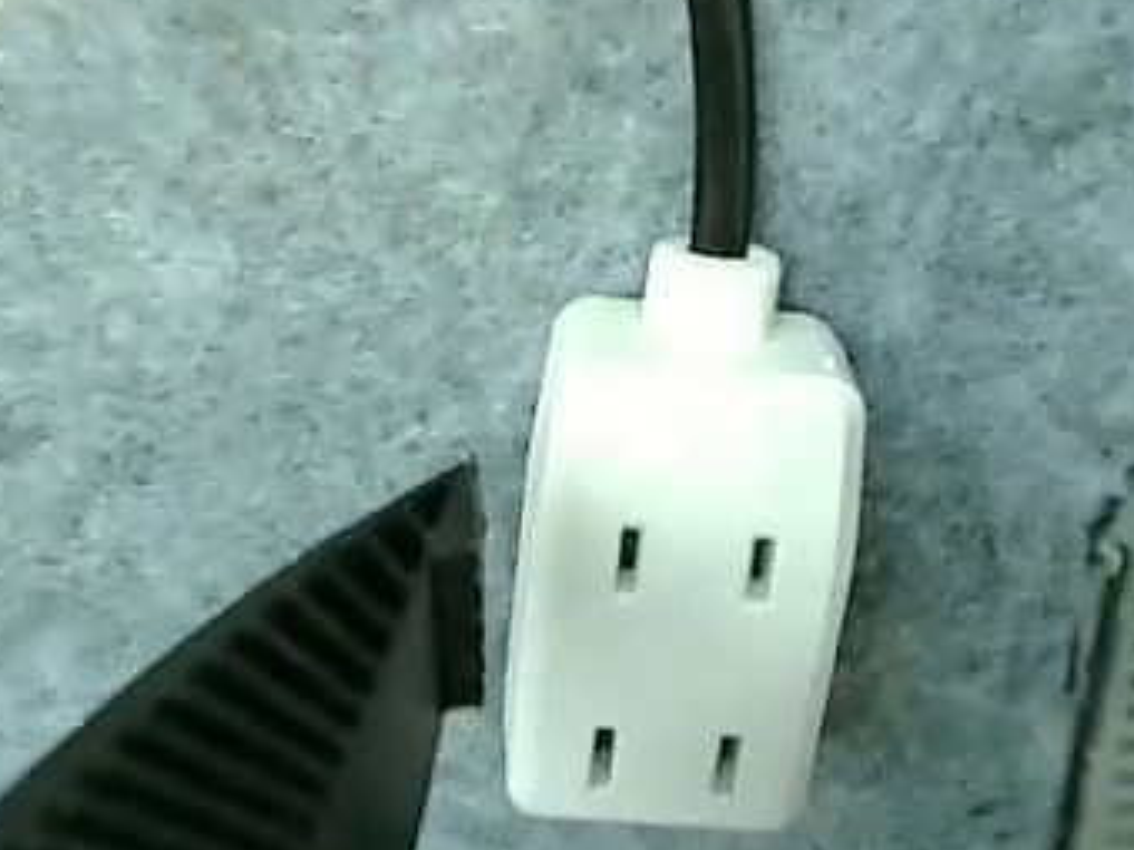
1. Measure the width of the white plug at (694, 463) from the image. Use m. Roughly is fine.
0.03 m.
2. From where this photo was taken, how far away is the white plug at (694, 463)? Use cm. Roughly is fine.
13 cm.
